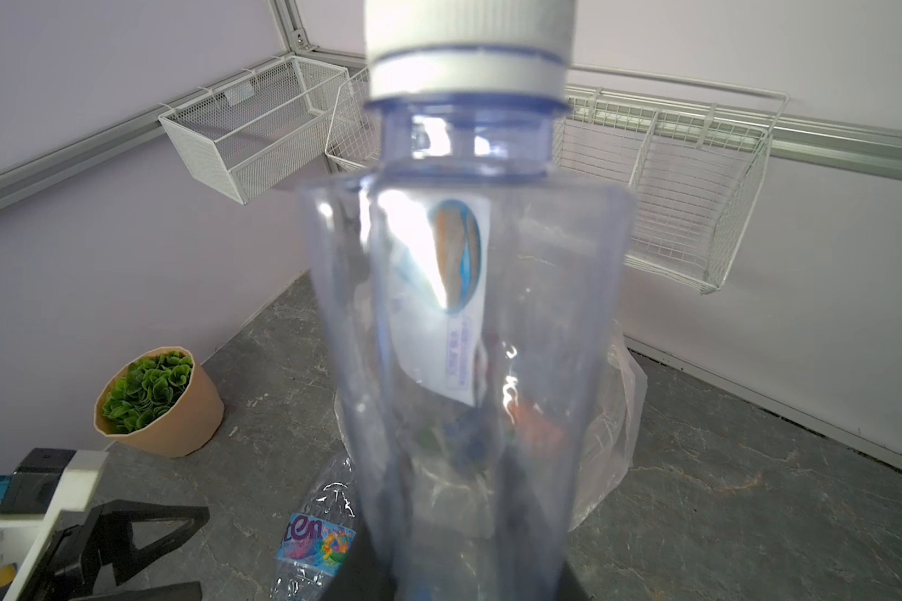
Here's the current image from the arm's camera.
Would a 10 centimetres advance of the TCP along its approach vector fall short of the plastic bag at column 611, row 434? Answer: yes
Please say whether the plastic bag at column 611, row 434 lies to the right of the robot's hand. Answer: yes
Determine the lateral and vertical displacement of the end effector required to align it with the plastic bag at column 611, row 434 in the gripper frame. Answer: right by 13.5 centimetres; down by 16.6 centimetres
